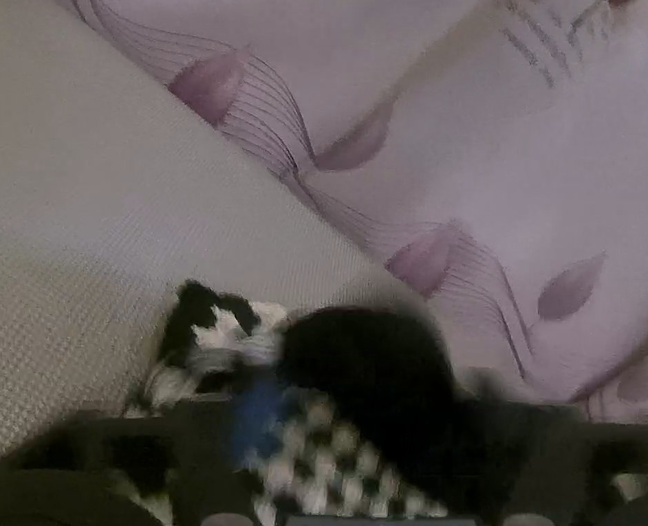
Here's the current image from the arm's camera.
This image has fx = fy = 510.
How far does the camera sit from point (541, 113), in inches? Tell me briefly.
The camera is 15 inches from point (541, 113).
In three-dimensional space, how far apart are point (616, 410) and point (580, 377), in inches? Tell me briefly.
It's about 3 inches.
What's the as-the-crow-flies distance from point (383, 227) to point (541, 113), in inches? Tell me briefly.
Close to 7 inches.
